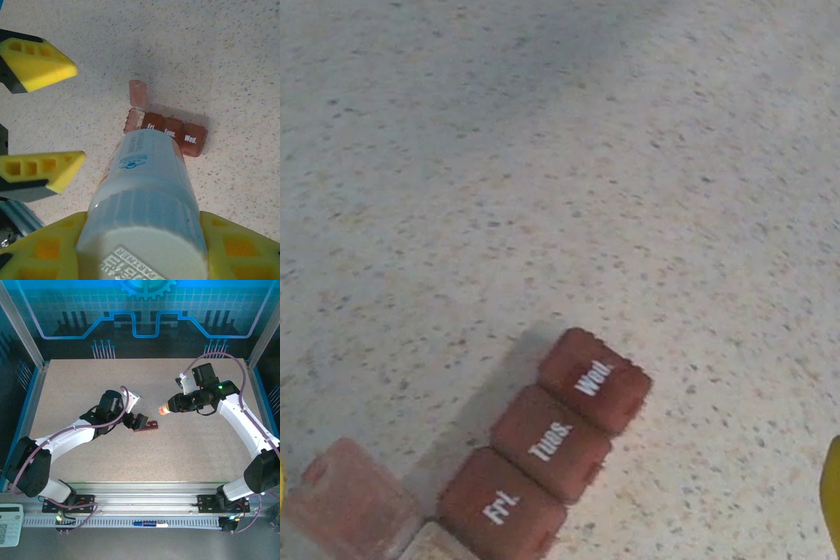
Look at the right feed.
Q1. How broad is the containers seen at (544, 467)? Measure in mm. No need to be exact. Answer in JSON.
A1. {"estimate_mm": 27}

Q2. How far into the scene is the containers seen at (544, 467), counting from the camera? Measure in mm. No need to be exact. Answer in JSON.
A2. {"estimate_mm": 213}

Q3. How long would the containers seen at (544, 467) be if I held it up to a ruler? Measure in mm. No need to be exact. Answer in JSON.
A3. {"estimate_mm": 38}

